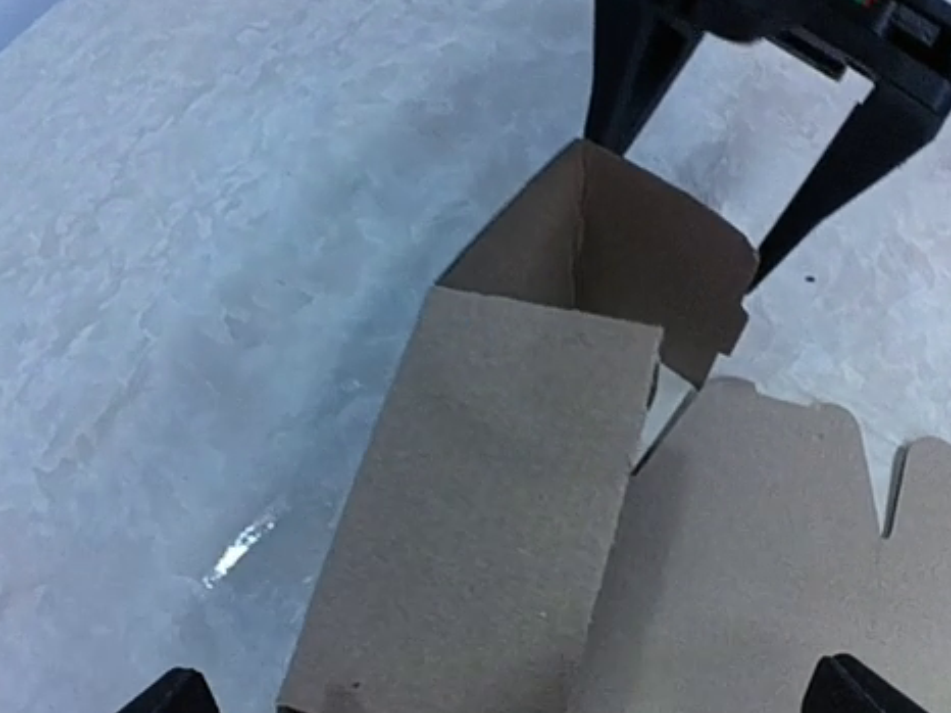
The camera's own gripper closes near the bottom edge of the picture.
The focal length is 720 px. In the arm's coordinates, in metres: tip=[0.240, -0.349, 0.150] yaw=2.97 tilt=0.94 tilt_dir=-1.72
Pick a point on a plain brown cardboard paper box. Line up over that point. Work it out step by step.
Plain brown cardboard paper box: pixel (445, 632)
Going straight down, the gripper lands at: (516, 708)
Error right in the picture ~ -0.014 m
Error up in the picture ~ 0.016 m
Picture right, in the arm's axes = (cos(yaw), sin(yaw)) = (cos(2.97), sin(2.97)) = (-0.985, 0.171)
Picture up, in the arm's axes = (-sin(yaw), cos(yaw)) = (-0.171, -0.985)
Move = error right * picture right + error up * picture up = -0.014 * (-0.985, 0.171) + 0.016 * (-0.171, -0.985) = (0.011, -0.018) m
Goal = tip + move = (0.240, -0.349) + (0.011, -0.018) = (0.251, -0.367) m
Distance to move = sqrt(0.011**2 + (-0.018)**2) = 0.021 m
Lined up before moving (within 0.02 m)? 0.021 >= 0.02, so no
